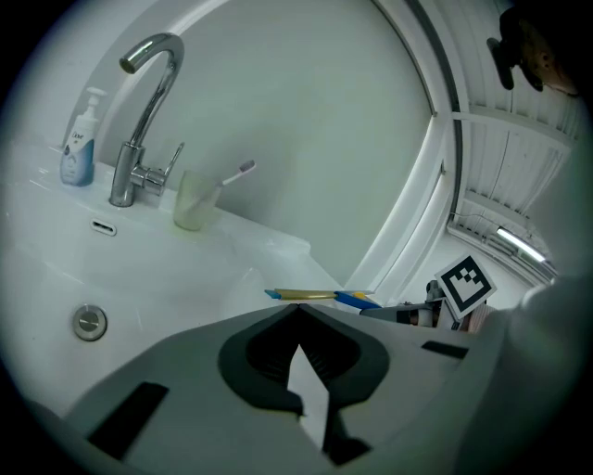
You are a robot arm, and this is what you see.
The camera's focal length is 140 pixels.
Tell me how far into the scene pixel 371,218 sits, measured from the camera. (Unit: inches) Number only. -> 34.2
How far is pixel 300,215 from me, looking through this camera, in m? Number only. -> 0.594
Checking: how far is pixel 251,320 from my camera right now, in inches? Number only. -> 3.0
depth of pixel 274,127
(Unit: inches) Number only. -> 15.2
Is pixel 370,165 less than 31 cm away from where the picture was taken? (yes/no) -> no
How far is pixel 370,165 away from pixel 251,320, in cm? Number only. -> 84.3
